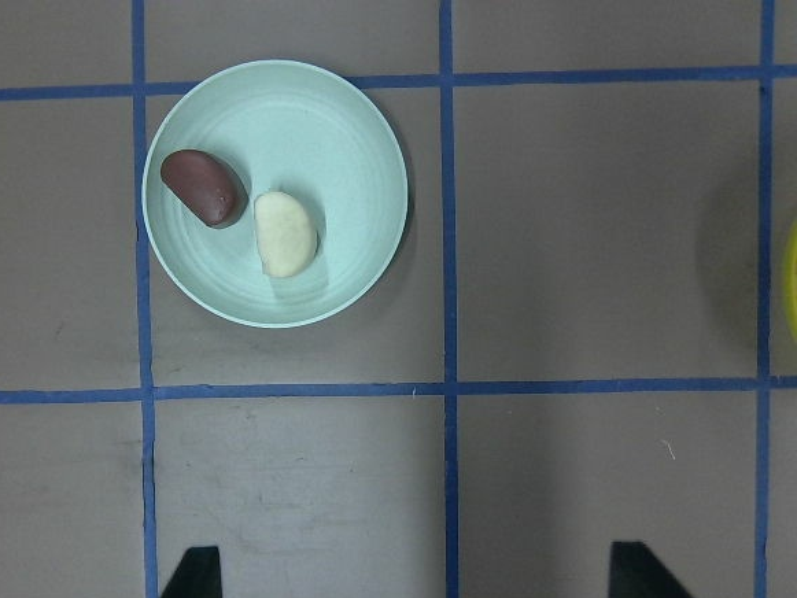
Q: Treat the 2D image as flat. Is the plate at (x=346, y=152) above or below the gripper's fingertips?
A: Above.
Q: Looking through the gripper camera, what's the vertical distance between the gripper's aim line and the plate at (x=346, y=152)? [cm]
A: Up by 16.1 centimetres.
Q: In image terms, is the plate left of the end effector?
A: Yes.
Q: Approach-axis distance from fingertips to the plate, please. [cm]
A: ~35.3 centimetres.
